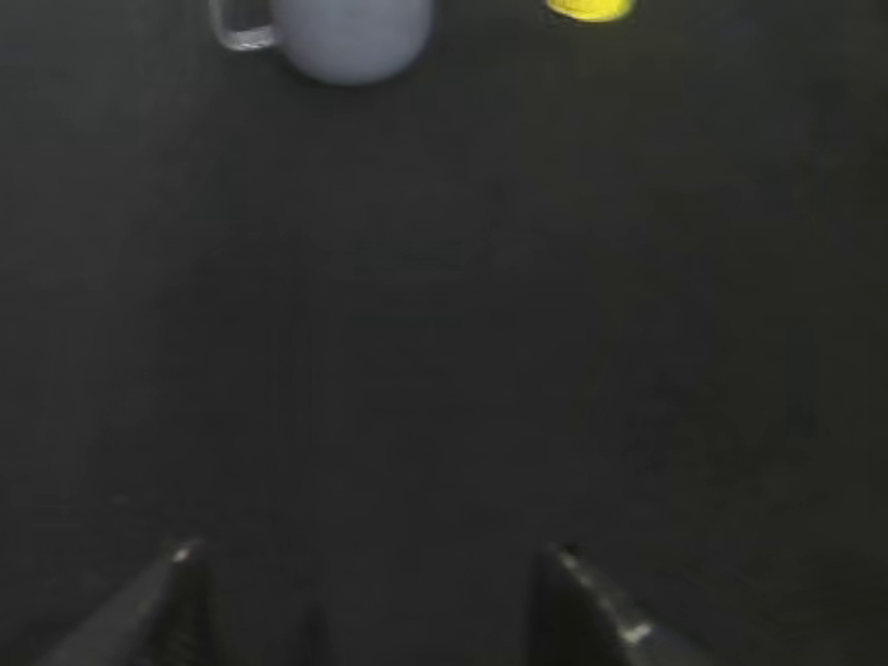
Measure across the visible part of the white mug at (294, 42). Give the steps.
Real span ≈ 12.2 cm
Endpoints: (221, 42), (426, 42)
Span in pixels = 426 - 221 = 205 px
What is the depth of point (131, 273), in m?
0.387
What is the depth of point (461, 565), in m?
0.294
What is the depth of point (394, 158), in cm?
42.7
